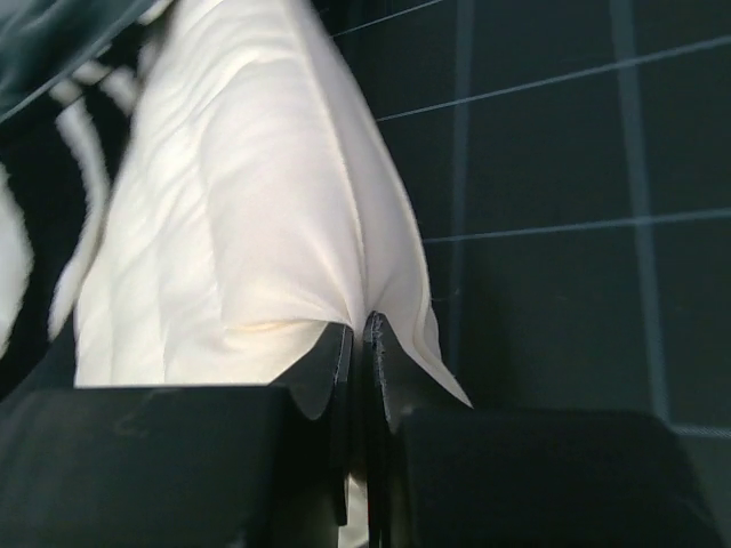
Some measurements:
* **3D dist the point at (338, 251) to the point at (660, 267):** 17.7 centimeters
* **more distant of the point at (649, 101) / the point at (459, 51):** the point at (459, 51)
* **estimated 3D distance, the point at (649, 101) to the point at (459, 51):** 13.9 centimeters
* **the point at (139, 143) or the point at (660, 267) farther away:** the point at (139, 143)
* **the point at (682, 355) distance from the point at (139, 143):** 36.2 centimeters
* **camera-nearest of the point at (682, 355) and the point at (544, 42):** the point at (682, 355)
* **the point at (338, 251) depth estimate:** 16.1 centimeters
